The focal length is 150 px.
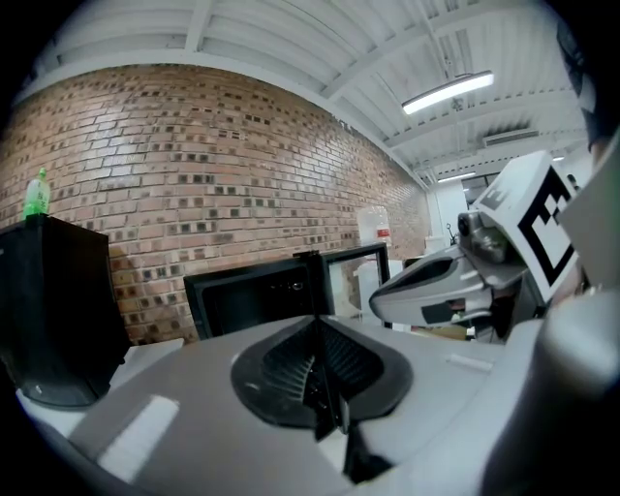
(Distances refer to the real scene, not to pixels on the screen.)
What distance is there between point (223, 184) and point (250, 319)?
2.226 feet

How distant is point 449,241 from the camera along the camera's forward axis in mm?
3229

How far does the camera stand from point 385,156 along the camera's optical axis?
2016 mm

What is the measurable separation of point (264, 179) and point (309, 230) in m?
0.419

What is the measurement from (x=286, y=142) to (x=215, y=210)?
67.3cm

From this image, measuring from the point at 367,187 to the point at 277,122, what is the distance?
43.52 inches

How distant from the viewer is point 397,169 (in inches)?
93.10

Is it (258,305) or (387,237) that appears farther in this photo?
(387,237)

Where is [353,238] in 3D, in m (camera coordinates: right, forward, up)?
(0.355, 1.262, 0.078)

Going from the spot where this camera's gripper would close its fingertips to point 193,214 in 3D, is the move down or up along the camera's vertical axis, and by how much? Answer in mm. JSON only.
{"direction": "up", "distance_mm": 205}

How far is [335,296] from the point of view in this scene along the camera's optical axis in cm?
48.3

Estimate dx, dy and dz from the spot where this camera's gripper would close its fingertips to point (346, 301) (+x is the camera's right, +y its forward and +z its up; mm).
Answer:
(116, 407, -147)

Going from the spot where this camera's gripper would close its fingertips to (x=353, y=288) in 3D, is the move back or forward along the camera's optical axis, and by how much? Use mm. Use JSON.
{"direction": "forward", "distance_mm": 434}

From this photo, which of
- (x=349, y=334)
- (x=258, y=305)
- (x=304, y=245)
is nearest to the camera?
(x=349, y=334)

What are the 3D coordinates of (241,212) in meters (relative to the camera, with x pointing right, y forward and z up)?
(-0.365, 0.699, 0.180)

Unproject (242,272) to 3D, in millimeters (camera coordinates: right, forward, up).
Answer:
(-177, 347, -63)

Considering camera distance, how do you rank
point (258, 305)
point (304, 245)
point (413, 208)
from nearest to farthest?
point (258, 305), point (304, 245), point (413, 208)

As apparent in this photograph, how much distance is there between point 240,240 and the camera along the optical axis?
691 millimetres

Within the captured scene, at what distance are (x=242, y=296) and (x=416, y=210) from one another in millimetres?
3645

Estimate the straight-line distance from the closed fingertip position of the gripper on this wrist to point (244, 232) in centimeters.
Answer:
70.5

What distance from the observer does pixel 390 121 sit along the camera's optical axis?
1.762m

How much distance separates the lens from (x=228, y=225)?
65.5cm

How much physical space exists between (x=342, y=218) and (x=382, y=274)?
2.190 ft

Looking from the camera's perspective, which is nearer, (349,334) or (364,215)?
(349,334)

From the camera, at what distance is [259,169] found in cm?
76.3

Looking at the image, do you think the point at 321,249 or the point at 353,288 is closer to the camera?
the point at 353,288

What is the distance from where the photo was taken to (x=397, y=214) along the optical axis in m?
2.024
